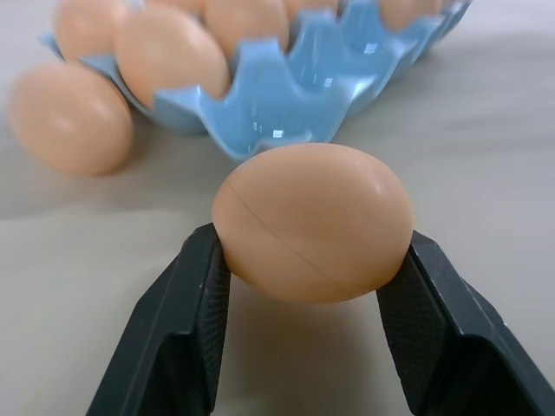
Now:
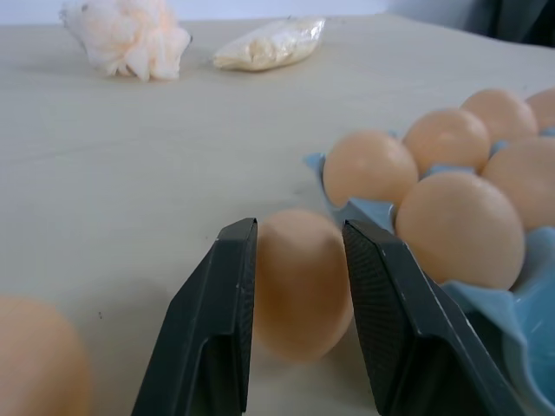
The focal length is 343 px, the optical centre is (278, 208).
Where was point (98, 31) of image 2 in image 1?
out of view
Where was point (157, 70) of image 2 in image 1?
out of view
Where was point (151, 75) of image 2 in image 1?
out of view
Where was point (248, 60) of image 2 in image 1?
out of view
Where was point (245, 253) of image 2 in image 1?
on the gripper
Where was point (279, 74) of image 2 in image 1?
out of view
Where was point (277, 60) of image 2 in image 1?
out of view
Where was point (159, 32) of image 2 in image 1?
out of view
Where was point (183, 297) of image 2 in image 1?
on the gripper
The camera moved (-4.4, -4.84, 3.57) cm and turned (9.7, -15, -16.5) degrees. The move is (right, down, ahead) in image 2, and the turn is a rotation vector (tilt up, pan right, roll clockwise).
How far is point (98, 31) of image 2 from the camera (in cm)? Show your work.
In image 1: out of view, so can't triangulate
Depth ≈ 29.1 cm
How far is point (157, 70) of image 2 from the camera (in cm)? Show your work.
In image 1: out of view, so can't triangulate
Depth ≈ 32.6 cm
